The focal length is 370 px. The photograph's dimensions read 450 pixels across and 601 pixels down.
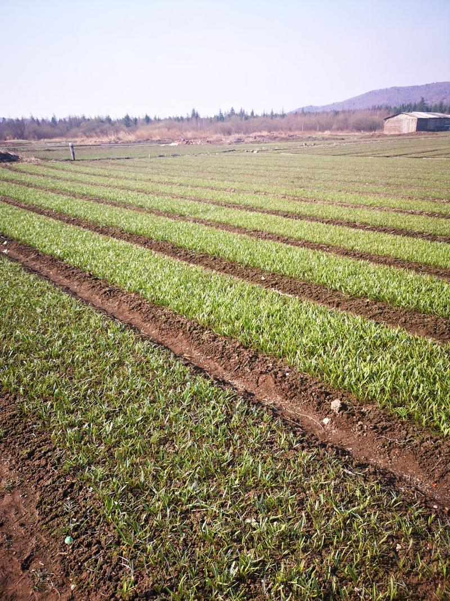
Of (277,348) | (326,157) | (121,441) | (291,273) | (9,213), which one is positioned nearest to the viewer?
(121,441)

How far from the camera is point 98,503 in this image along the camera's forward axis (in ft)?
10.0

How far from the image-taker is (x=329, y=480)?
3.23 m

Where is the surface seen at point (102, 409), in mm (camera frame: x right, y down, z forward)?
(-1371, 1211, 4094)

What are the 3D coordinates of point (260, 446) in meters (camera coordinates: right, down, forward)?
(0.36, 1.45, 3.65)

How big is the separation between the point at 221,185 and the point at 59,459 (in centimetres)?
2382

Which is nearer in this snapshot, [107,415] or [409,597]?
[409,597]

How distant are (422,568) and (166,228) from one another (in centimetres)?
1155

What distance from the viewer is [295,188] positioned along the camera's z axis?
77.3 ft

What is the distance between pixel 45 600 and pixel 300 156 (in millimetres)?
53098

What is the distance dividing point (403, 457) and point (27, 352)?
4.89 metres

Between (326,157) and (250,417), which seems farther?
(326,157)

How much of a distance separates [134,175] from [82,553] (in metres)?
31.8

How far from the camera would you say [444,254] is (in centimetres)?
974

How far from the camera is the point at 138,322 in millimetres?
6586

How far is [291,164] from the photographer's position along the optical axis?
1575 inches

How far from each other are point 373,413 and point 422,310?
3.30 meters

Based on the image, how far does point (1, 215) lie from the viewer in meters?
14.7

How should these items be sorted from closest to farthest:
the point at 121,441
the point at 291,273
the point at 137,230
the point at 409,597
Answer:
1. the point at 409,597
2. the point at 121,441
3. the point at 291,273
4. the point at 137,230

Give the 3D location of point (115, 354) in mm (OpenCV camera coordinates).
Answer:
(-1558, 757, 5199)

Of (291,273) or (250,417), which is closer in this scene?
(250,417)

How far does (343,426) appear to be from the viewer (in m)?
4.06

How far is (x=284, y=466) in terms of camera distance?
3400 mm
